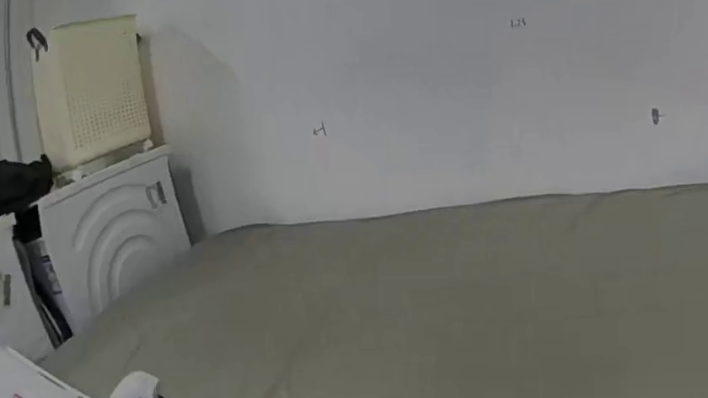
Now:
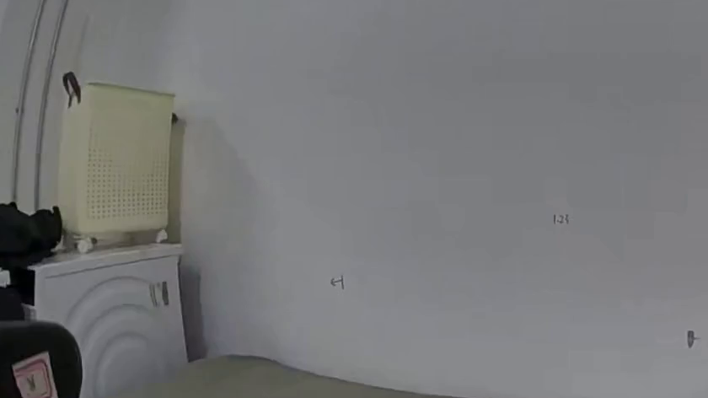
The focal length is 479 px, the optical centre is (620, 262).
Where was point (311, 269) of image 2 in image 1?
[291, 126]
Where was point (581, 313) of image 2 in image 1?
[547, 106]
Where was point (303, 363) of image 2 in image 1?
[299, 218]
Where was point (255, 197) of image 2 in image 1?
[228, 79]
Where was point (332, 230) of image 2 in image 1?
[305, 84]
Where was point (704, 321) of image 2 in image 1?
[665, 99]
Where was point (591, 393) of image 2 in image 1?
[568, 182]
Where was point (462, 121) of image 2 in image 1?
out of view
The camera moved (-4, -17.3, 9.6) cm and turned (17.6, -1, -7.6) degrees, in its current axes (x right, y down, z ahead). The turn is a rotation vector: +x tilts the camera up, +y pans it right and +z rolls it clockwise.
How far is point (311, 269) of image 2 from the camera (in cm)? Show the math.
Same point in image 1: (291, 126)
Lens distortion: too large to triangulate
Depth ≈ 120.1 cm
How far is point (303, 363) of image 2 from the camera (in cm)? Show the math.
Same point in image 1: (299, 218)
Lens distortion: too large to triangulate
Depth ≈ 122.7 cm
